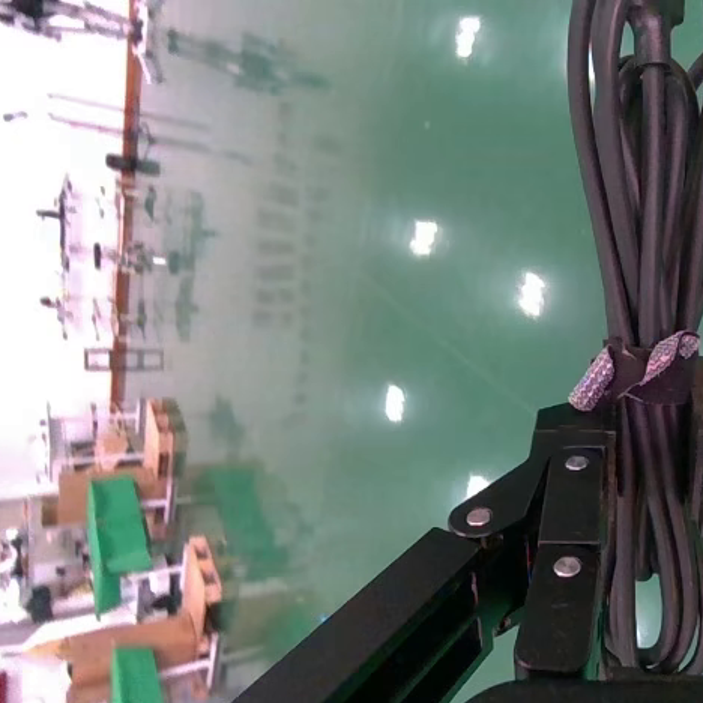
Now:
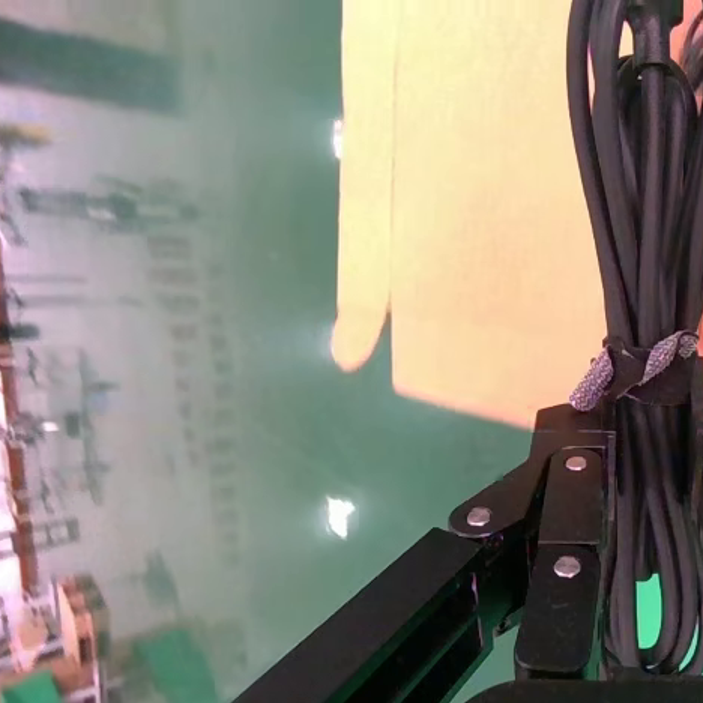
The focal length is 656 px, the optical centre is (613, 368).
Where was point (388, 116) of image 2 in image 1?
out of view
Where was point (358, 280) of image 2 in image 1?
hidden
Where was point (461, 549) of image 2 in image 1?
on the gripper
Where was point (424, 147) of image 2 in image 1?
out of view
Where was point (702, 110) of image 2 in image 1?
moved
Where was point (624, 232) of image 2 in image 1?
moved
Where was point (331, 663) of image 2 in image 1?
on the gripper
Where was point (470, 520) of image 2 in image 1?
on the gripper
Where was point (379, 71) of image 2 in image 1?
out of view
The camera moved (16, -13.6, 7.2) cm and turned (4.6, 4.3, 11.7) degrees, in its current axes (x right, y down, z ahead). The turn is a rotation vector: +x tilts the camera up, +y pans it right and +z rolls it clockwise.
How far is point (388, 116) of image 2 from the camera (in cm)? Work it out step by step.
In image 1: out of view, so can't triangulate
Depth ≈ 37.9 cm
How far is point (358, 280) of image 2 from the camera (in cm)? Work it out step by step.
In image 1: hidden, so can't triangulate
Depth ≈ 41.4 cm
